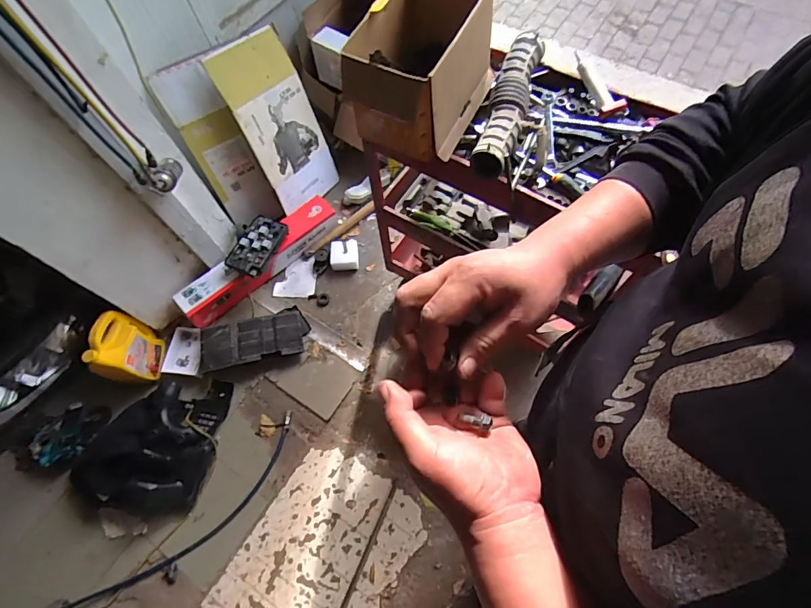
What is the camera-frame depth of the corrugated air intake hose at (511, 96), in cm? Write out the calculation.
Opposite edges: (533, 31), (485, 177)
Actual size across the line of sight ≈ 33.1 cm
Size in pixels = sqrt((533 - 485)^2 + (177 - 31)^2) = 154 px
Focal length ≈ 420 px
Depth = focal length * actual size / size in pixels = 420 * 33.1 / 154 = 90.3 cm
